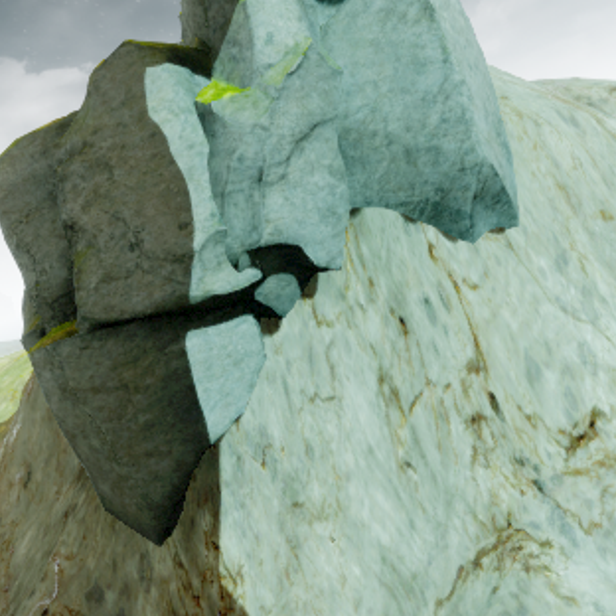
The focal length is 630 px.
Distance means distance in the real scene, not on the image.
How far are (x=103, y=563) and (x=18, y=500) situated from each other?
16.1 ft

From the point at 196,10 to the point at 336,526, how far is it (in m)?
16.5

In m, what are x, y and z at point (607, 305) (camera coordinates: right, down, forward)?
(6.70, -0.16, 14.44)

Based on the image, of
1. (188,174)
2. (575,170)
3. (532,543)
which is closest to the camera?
(532,543)

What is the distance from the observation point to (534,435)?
13.9 m

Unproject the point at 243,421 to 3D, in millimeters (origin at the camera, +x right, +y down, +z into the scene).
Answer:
(-1538, 2573, 15683)

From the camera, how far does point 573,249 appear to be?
14.8 metres

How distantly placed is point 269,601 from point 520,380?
7174 millimetres

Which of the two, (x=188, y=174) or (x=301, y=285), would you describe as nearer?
(x=188, y=174)

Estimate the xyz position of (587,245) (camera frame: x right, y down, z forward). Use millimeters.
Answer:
(6519, -1529, 14797)

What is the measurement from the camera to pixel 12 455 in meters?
19.8

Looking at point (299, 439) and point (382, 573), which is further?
point (299, 439)

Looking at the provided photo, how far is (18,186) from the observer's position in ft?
50.5

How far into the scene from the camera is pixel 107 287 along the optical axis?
14.3m

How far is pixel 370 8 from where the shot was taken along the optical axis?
13430 mm

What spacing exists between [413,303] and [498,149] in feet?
13.3

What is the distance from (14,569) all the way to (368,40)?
16124mm

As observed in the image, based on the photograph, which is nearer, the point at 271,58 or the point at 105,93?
the point at 271,58

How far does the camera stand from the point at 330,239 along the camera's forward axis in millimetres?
14682

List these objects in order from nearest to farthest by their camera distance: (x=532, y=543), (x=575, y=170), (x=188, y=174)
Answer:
1. (x=532, y=543)
2. (x=188, y=174)
3. (x=575, y=170)

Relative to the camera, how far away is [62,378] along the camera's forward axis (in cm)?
1453

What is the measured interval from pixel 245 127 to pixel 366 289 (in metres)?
4.67

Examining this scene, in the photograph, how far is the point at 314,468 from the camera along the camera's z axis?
49.3 ft
